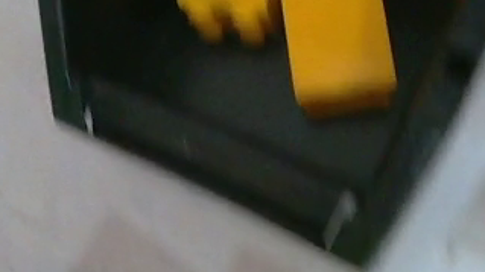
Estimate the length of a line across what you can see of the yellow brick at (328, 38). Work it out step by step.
Real span ~ 3.1 cm
Edges: (288, 45), (387, 29)
Apparent span = sqrt((387 - 288)**2 + (45 - 29)**2) = 100 px
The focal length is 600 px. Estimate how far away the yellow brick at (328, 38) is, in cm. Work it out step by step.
Depth = focal length * real span / apparent span = 600 * 3.1 / 100 = 18.6 cm
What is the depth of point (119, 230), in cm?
23.6
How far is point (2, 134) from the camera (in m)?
0.256
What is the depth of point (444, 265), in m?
0.162
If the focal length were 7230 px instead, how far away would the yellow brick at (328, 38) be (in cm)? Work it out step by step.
Depth = focal length * real span / apparent span = 7230 * 3.1 / 100 = 224.1 cm
